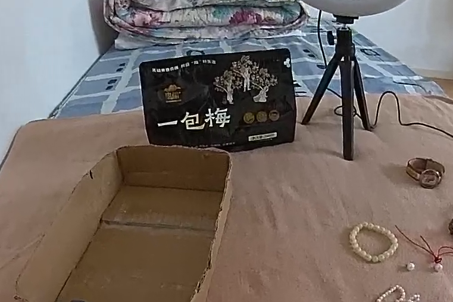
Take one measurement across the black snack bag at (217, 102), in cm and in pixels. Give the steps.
Real size: about 23.5 cm
Opposite edges: (143, 108), (295, 96)
Apparent size = sqrt((295 - 143)^2 + (108 - 96)^2) = 152 px
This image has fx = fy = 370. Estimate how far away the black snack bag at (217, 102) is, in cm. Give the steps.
Distance = focal length * real size / apparent size = 370 * 23.5 / 152 = 57.2 cm
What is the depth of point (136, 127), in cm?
64.1
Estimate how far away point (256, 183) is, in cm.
50.8
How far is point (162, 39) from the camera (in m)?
1.163
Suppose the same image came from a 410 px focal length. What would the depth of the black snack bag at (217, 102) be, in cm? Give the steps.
Distance = focal length * real size / apparent size = 410 * 23.5 / 152 = 63.4 cm
